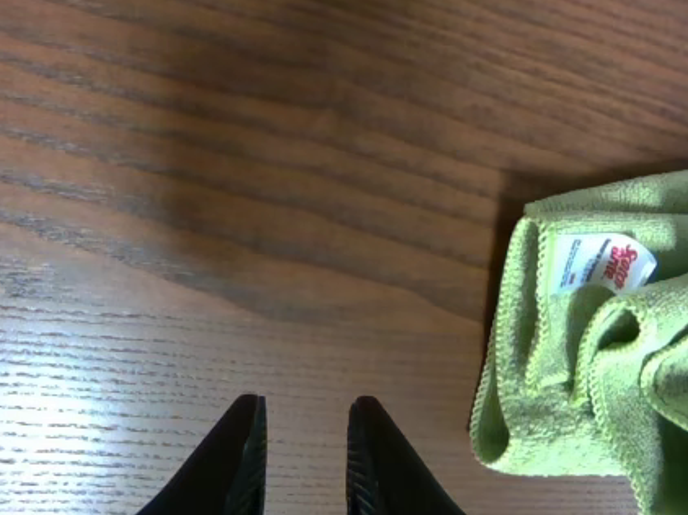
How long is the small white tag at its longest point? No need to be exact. approx. 3 centimeters
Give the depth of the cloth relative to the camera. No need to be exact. approx. 18 centimeters
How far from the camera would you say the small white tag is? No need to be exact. approx. 17 centimeters
